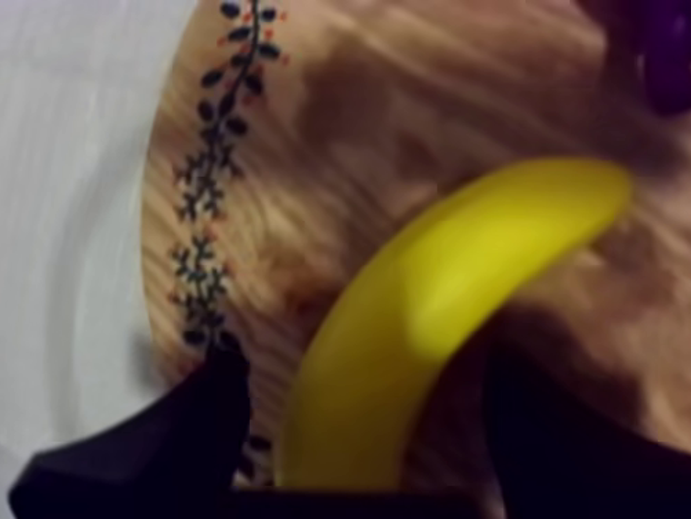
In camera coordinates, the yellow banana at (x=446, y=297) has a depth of twelve centimetres.
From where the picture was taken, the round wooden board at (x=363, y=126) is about fifteen centimetres away.
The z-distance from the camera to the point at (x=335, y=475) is twelve centimetres.
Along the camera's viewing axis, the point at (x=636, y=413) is fourteen centimetres out.
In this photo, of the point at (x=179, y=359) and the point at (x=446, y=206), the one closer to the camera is the point at (x=446, y=206).
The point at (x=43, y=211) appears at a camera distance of nineteen centimetres.
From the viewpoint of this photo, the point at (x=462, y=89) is fifteen centimetres away.
